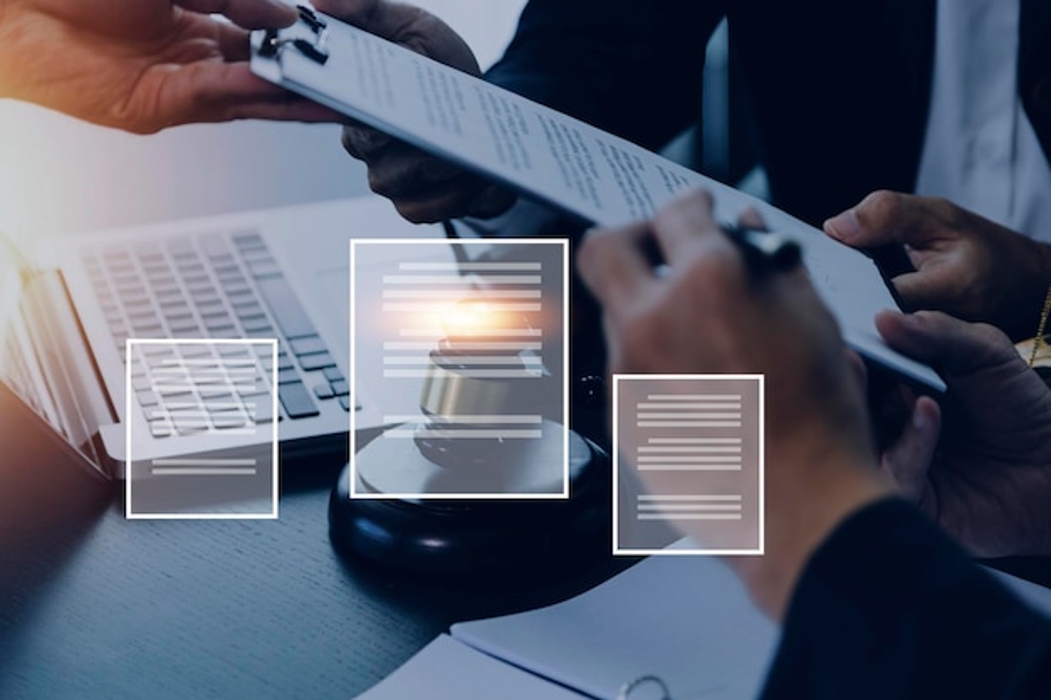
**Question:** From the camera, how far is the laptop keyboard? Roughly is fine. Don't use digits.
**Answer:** eight hundred sixty-five millimetres

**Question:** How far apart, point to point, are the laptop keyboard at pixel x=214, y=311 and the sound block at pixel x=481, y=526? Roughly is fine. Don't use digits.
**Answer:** two hundred thirty-four millimetres

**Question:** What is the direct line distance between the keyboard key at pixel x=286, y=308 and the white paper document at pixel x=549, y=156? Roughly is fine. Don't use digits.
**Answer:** two hundred fifty-eight millimetres

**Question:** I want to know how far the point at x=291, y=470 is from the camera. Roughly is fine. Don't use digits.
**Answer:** seven hundred eighty millimetres

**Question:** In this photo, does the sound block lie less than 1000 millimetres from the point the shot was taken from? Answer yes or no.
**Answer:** yes

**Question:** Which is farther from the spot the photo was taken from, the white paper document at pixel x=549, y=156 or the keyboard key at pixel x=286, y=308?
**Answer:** the keyboard key

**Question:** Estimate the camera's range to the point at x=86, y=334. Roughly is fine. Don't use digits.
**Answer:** eight hundred forty millimetres

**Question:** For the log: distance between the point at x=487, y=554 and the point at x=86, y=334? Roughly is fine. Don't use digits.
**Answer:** two hundred sixty millimetres

